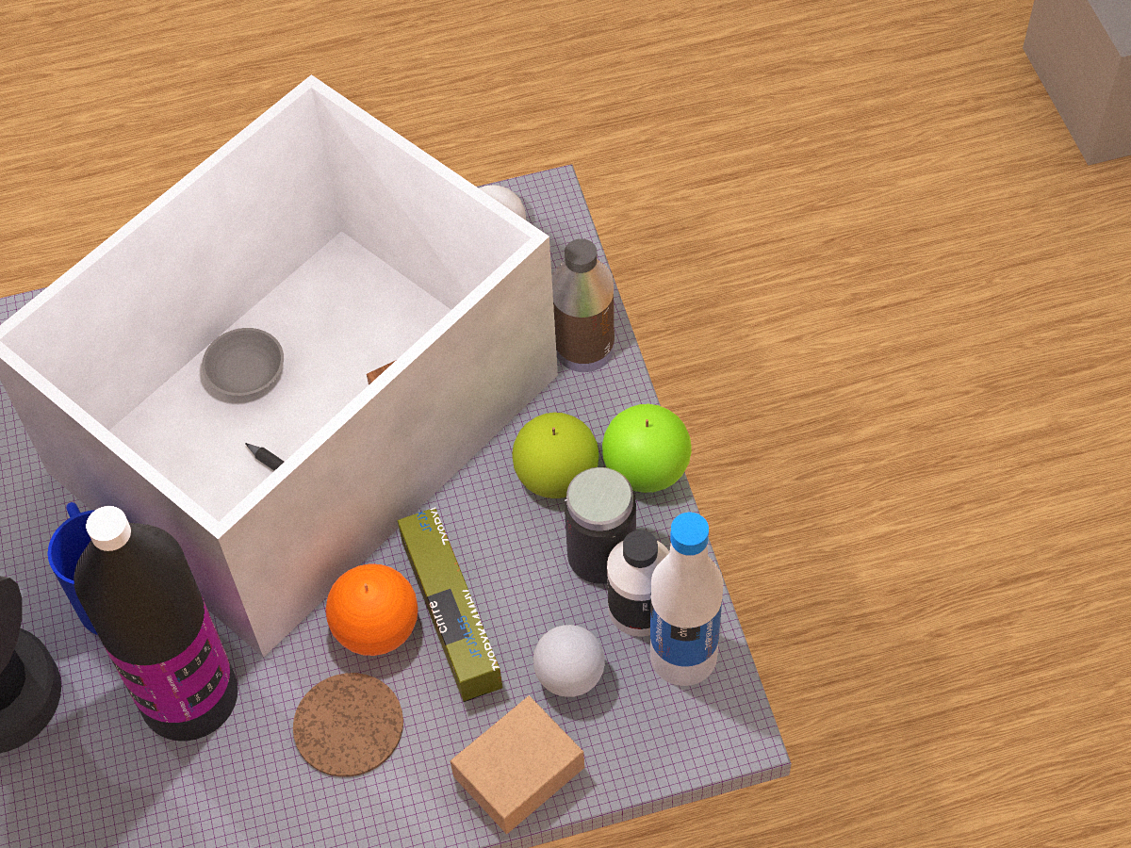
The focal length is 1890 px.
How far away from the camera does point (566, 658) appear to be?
1628 mm

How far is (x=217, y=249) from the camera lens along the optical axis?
1.806m

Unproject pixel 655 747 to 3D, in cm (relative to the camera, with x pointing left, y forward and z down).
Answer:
(-7.8, 164.6, 28.1)

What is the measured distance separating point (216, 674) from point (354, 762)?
0.144 meters

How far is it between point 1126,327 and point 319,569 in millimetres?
1430

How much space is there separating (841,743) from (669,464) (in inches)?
29.70

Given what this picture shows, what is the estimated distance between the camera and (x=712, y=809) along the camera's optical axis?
7.568ft

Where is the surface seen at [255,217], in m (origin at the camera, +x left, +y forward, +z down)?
(0.298, 1.826, -0.199)

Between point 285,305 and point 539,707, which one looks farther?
point 285,305

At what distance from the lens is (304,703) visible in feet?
5.494

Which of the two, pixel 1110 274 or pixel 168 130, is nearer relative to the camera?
pixel 1110 274

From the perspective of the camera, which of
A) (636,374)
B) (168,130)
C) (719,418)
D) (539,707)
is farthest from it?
(168,130)

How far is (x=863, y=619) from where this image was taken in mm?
2438

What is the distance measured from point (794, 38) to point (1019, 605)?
40.42 inches

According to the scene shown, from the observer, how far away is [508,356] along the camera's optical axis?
5.731 feet

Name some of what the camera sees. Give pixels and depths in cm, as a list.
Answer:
- bottle (155, 626): 148.4 cm

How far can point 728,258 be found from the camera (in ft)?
9.041

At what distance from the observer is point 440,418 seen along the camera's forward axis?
1710 mm
